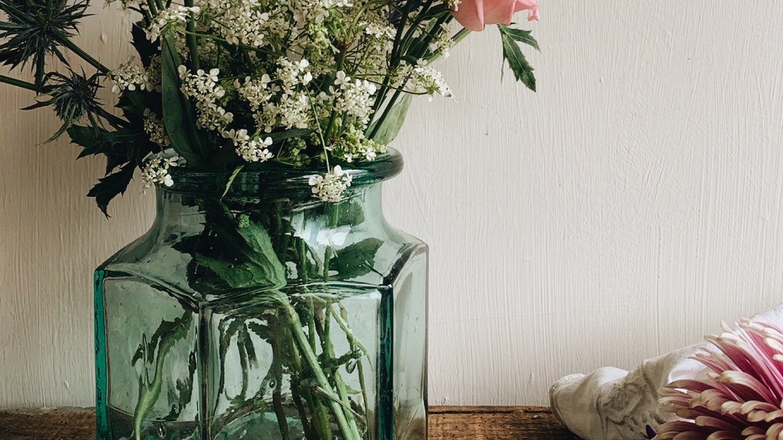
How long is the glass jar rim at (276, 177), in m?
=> 0.094 m.
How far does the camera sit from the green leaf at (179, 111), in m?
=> 0.419 m.
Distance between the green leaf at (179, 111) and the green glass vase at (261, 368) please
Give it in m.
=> 0.112 m.
